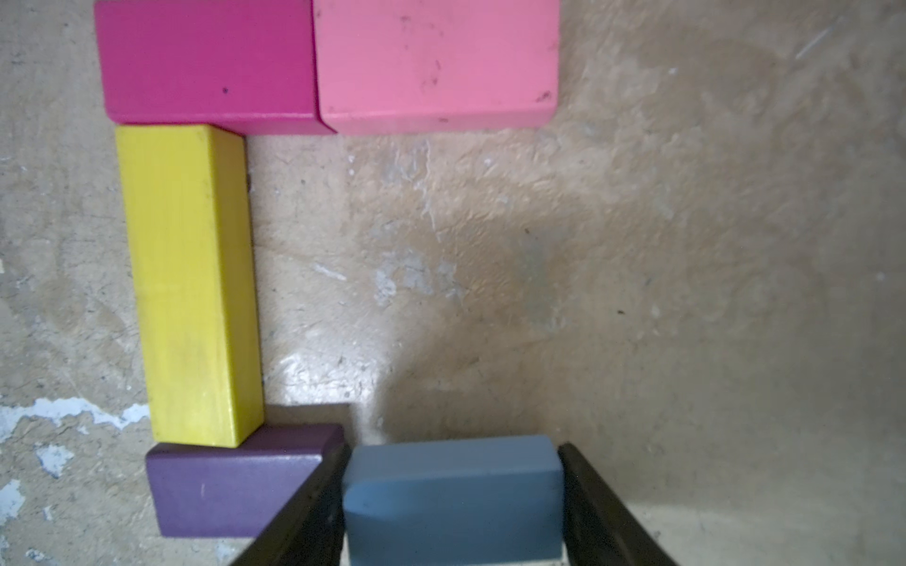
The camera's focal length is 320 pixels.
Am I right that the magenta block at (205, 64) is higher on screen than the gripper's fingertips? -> yes
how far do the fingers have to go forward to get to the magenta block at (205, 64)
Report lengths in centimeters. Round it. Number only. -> 3
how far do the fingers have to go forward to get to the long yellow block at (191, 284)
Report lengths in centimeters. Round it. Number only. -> 2
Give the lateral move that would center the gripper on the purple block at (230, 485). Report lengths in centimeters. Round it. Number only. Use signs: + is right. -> -7
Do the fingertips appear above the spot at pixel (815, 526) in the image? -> yes
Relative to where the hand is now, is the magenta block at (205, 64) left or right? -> left
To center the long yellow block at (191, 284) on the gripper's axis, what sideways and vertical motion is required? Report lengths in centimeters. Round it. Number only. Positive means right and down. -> [-8, -5]
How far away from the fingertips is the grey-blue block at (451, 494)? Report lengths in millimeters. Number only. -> 15
